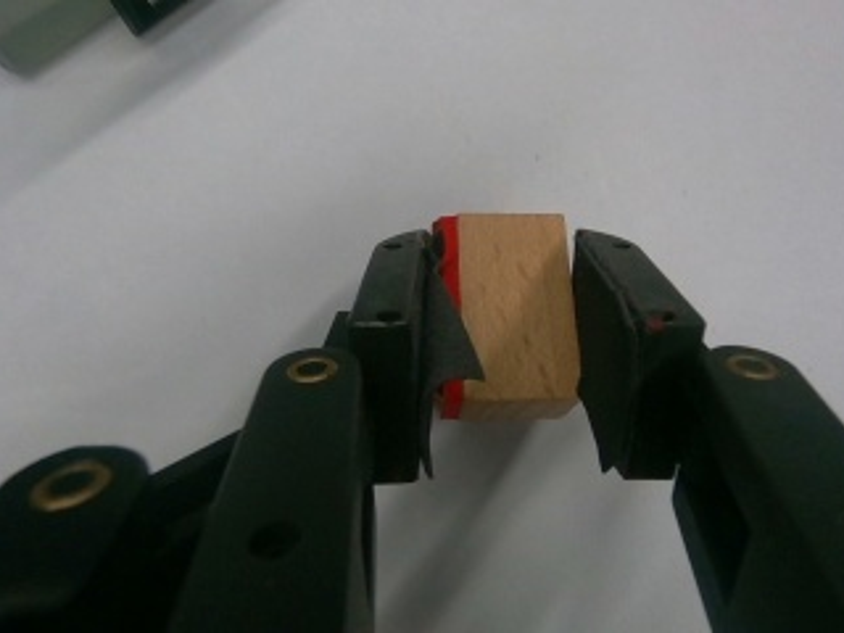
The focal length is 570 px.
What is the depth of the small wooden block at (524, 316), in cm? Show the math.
Physical size ≈ 1.9 cm
Edges: (462, 316), (573, 316)
Size in the image = 573 − 462 = 111 px
Distance from the camera = focal length × physical size ÷ size in the image = 570 × 1.9 ÷ 111 = 9.8 cm
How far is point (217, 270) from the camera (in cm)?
11.8
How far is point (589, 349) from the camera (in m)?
0.093
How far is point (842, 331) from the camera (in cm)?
12.8
